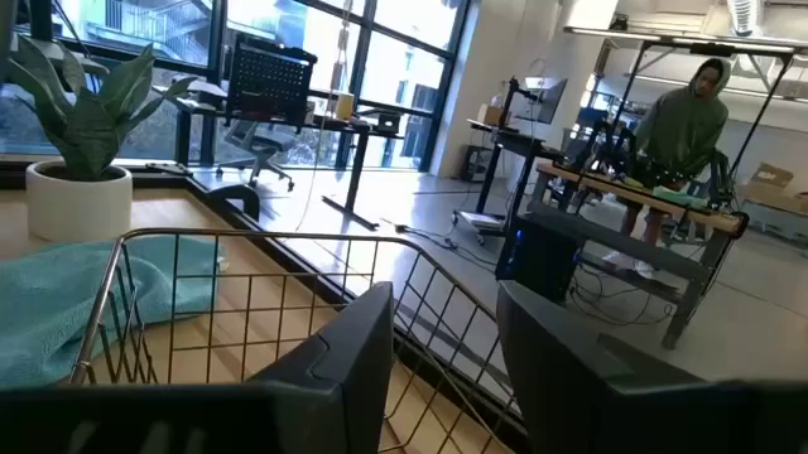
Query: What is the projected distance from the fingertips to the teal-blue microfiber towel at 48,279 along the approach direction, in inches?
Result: around 8.6 in
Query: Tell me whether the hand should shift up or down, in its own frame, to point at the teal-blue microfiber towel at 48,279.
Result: down
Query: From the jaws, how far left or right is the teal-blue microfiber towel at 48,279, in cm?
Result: left 32.8 cm
